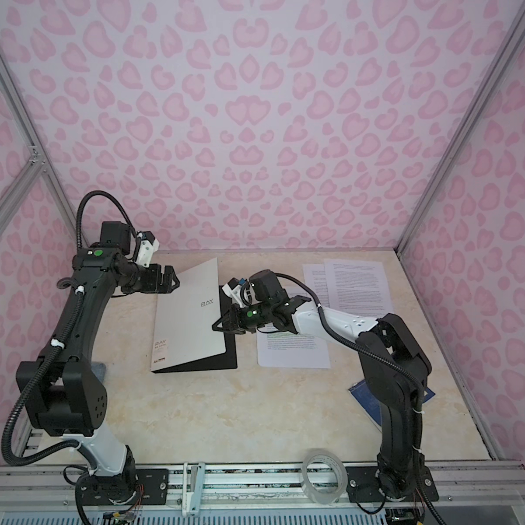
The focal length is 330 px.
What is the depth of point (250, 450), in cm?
80.5
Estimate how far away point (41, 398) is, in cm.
45.2
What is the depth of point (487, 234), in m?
0.880
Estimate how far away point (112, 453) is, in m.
0.611
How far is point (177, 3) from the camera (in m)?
0.719
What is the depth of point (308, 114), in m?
0.900
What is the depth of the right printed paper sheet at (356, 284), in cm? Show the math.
Physical span ≈ 21.7 cm
Opposite edges: (325, 284), (388, 284)
Span in the image = 388 − 325 = 63 px
Distance = focal length × physical span ÷ span in the image = 330 × 21.7 ÷ 63 = 113.7 cm
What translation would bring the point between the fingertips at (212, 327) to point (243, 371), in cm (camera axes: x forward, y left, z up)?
4.8, -8.5, -13.3
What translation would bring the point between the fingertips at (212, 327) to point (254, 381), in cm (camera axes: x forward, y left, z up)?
3.5, -11.5, -15.6
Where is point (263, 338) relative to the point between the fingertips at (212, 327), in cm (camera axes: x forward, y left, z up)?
11.9, -14.9, -5.1
